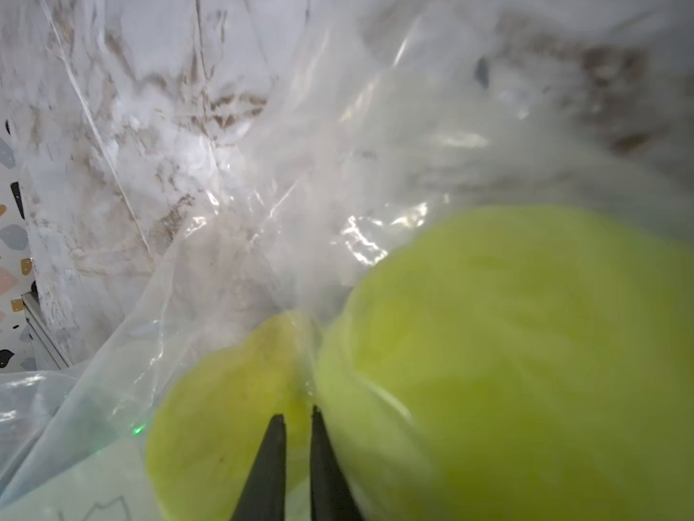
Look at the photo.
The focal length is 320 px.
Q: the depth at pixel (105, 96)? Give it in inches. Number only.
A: 7.2
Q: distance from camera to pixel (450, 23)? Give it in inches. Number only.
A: 3.5
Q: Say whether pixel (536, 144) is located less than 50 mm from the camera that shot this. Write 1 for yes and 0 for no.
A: 0
